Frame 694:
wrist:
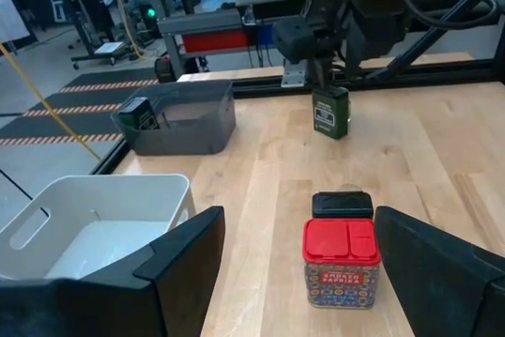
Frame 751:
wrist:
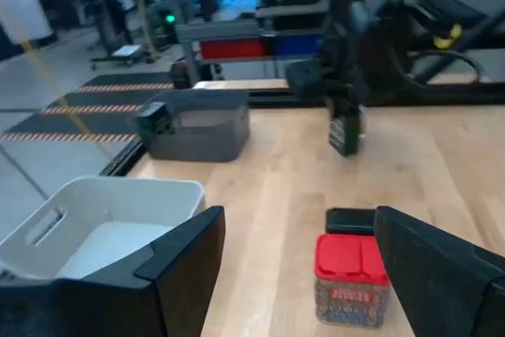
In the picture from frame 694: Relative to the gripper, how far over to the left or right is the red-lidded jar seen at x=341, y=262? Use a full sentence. To be in line with the red-lidded jar seen at x=341, y=262, the fingertips should slide 0.047 m to the right.
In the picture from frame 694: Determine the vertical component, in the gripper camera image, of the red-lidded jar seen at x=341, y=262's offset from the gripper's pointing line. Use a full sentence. According to the wrist camera, the red-lidded jar seen at x=341, y=262 sits relative to the claw's center line at 0.099 m down.
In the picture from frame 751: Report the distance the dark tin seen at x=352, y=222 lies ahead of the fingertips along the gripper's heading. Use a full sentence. The approach-axis offset between the TCP and the dark tin seen at x=352, y=222 is 0.160 m.
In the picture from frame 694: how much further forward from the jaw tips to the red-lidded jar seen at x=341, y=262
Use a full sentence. The fingertips would draw level with the red-lidded jar seen at x=341, y=262 after a forward move of 0.111 m.
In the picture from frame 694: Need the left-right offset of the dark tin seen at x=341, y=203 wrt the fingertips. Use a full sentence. Laterally, the dark tin seen at x=341, y=203 lies away from the gripper tips by 0.056 m to the right.
